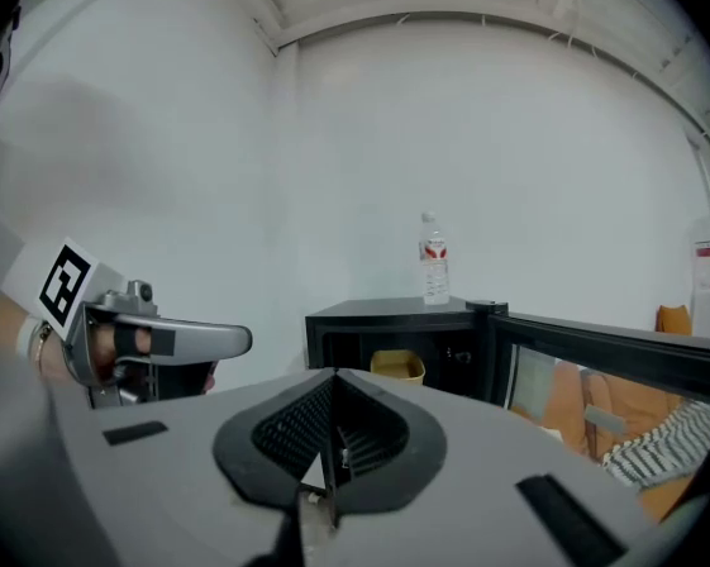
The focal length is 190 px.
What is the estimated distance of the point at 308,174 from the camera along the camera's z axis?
2.431 feet

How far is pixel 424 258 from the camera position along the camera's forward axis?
44.4cm

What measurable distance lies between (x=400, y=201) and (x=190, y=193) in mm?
695

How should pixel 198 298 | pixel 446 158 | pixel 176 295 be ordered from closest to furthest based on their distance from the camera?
pixel 176 295
pixel 198 298
pixel 446 158

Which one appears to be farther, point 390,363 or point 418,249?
point 418,249

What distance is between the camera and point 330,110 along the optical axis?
0.715m

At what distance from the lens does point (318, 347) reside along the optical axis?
1.269 feet

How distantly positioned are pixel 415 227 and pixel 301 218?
454mm

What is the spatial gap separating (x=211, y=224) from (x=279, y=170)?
456 mm

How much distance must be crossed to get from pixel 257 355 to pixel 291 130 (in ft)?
3.357

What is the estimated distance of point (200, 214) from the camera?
0.439m

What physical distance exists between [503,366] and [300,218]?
2.588 feet

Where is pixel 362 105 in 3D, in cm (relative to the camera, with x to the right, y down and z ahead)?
(4.9, -81.5, 68.6)

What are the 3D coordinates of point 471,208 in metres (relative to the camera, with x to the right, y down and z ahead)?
(0.434, -0.275, 0.628)

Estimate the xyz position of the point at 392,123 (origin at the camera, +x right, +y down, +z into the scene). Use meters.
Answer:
(0.172, -0.678, 0.666)

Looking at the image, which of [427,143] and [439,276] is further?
[427,143]

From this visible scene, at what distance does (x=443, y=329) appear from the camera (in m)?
0.335

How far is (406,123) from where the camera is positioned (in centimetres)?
65.5

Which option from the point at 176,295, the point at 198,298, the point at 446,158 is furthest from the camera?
the point at 446,158

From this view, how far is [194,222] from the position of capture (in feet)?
1.375

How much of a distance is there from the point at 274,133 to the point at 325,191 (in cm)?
48.2

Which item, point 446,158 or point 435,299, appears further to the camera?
point 446,158

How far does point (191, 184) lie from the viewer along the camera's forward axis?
1.313 ft
